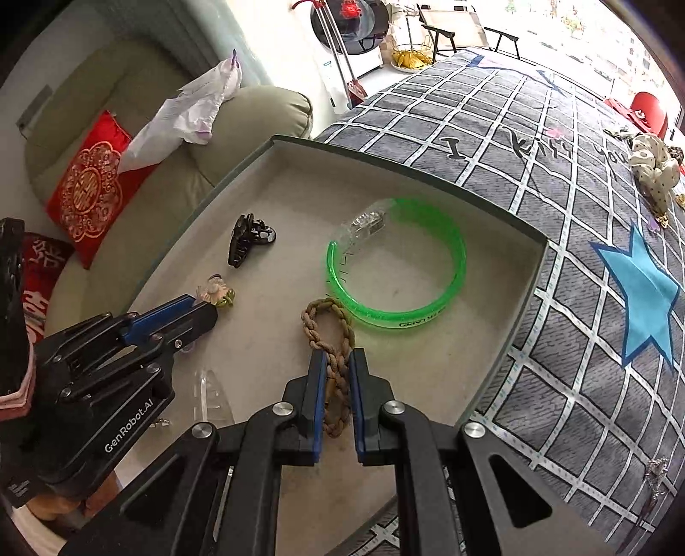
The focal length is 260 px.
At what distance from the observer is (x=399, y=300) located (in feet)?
0.446

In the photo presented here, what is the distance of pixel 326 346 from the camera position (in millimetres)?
133

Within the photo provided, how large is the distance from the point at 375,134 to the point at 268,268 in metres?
0.153

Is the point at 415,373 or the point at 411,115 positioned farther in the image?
the point at 411,115

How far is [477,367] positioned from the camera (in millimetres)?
112

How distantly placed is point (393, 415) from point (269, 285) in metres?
0.114

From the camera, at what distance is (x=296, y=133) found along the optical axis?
39.5 centimetres

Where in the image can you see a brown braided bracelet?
(328, 325)

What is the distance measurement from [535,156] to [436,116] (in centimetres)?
10.1

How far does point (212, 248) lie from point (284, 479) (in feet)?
0.556

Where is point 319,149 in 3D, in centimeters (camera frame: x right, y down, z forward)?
(-1.1, -10.0, 16.5)

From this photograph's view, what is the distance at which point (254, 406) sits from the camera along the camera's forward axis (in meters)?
0.134

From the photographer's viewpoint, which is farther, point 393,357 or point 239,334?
point 239,334

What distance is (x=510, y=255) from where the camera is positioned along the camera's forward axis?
0.373 feet

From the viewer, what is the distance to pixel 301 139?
0.175 metres

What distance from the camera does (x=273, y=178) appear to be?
7.72 inches

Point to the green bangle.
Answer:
(398, 261)

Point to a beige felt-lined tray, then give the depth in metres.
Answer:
(428, 180), 0.129 metres

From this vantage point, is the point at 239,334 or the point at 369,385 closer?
the point at 369,385

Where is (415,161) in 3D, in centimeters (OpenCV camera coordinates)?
(6.2, -10.0, 17.8)
